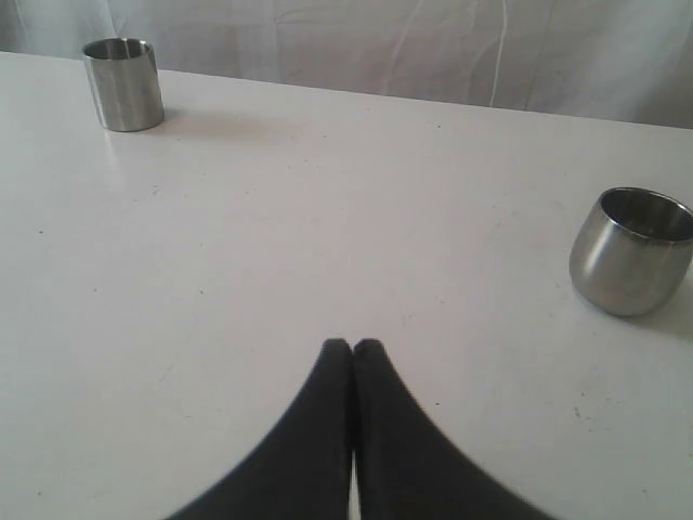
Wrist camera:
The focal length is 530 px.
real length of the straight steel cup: 11 cm
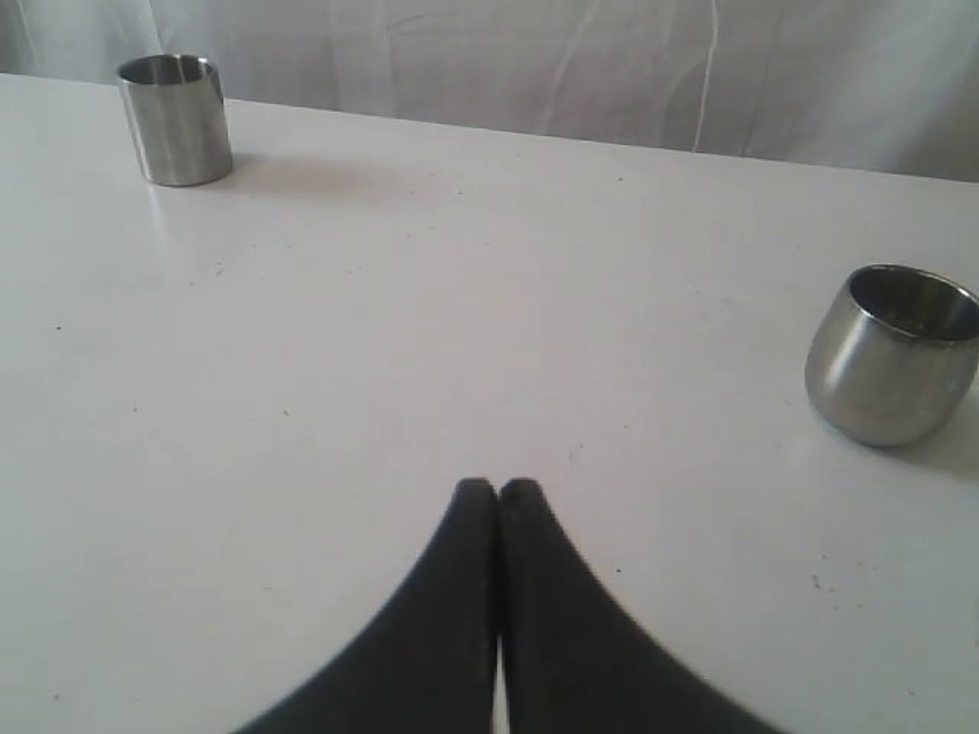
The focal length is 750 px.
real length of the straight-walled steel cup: 11 cm
